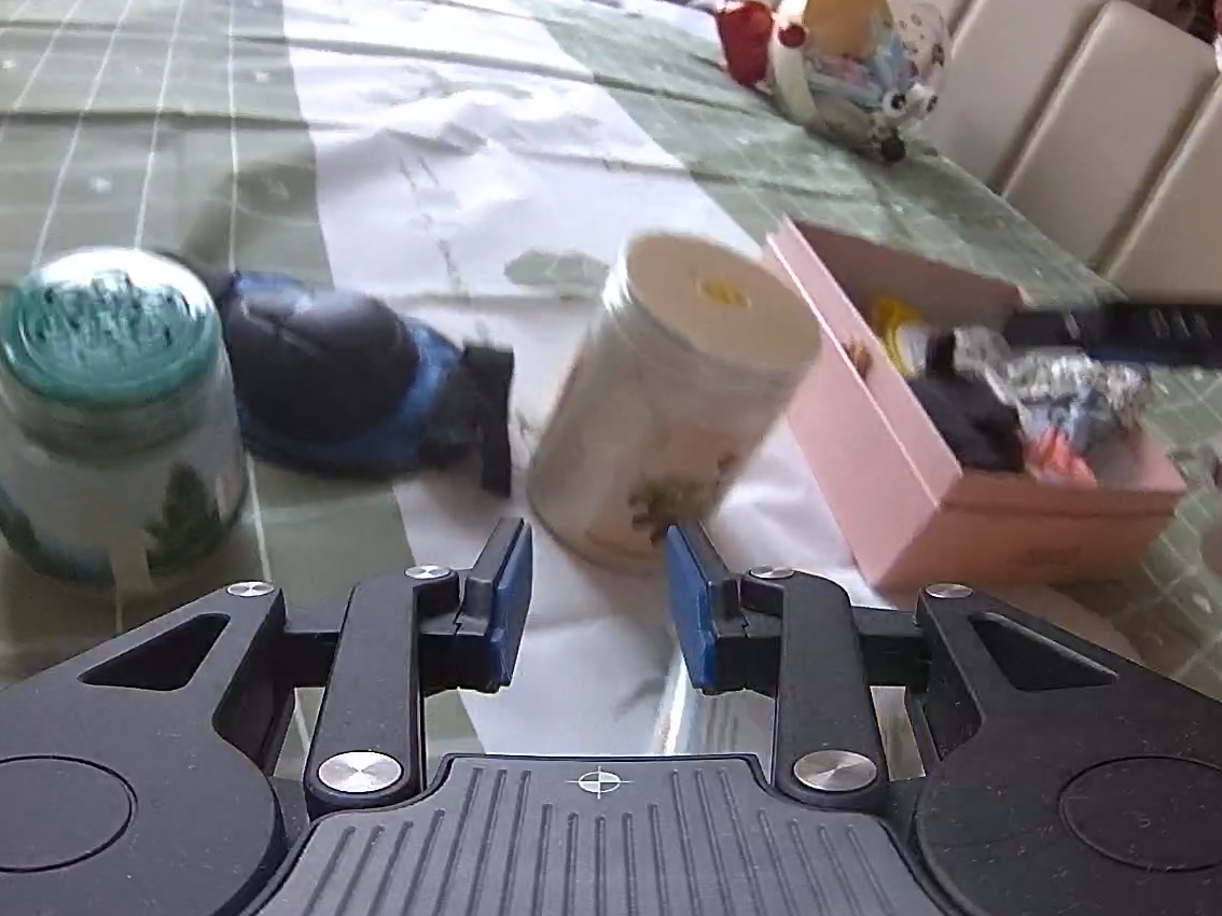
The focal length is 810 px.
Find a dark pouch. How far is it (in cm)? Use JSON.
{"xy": [357, 382], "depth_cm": 28.2}
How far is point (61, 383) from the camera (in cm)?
16.4
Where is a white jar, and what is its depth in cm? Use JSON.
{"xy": [671, 387], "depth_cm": 24.1}
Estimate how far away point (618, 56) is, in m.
0.861
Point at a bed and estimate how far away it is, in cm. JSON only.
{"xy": [55, 85], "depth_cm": 42.8}
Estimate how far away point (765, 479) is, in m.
0.345
